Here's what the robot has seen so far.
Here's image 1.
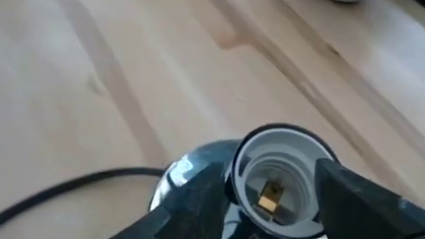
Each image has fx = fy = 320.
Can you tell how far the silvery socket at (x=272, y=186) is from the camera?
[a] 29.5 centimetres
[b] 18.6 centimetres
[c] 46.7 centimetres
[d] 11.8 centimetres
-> [d] 11.8 centimetres
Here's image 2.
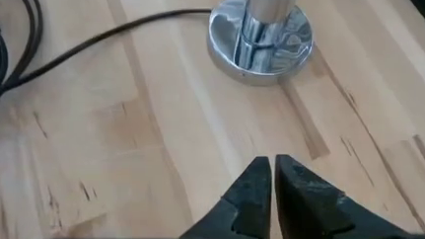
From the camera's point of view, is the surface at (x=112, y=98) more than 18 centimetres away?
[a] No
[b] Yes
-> [b] Yes
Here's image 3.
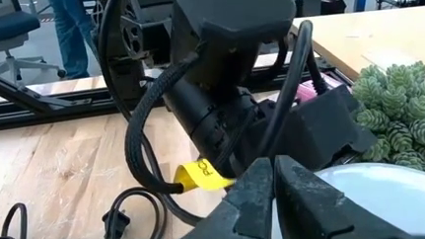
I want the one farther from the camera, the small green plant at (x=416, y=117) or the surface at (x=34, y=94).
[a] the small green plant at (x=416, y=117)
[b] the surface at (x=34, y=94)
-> [b] the surface at (x=34, y=94)
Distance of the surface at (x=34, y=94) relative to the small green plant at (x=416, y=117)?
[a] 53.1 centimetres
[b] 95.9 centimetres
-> [a] 53.1 centimetres
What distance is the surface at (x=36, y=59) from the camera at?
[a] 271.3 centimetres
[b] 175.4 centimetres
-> [a] 271.3 centimetres
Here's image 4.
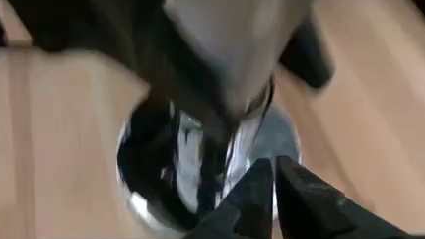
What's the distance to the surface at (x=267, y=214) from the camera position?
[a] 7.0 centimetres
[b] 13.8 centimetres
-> [a] 7.0 centimetres
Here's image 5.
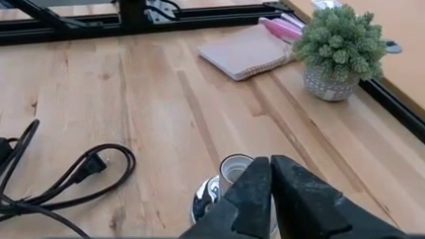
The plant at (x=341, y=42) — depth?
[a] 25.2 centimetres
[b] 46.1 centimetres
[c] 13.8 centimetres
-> [b] 46.1 centimetres
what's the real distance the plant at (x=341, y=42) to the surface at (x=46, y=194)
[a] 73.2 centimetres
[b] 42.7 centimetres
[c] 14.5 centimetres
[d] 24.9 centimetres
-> [b] 42.7 centimetres
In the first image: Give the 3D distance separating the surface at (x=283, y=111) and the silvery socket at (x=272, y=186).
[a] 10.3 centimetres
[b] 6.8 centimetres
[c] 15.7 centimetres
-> [a] 10.3 centimetres
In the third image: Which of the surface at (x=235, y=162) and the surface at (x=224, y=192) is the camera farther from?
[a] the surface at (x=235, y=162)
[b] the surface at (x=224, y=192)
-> [b] the surface at (x=224, y=192)
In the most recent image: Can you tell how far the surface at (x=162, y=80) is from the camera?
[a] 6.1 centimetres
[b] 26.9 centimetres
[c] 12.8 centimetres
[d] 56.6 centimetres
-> [d] 56.6 centimetres
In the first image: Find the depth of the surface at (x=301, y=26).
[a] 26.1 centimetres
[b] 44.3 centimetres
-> [a] 26.1 centimetres
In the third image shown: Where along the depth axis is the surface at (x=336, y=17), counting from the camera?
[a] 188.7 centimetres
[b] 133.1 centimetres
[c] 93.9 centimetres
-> [c] 93.9 centimetres
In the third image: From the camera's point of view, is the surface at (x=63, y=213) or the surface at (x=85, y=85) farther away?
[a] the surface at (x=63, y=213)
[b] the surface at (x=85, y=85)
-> [b] the surface at (x=85, y=85)
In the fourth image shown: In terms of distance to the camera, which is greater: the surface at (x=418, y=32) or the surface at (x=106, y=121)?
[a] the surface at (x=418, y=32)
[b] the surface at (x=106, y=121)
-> [a] the surface at (x=418, y=32)
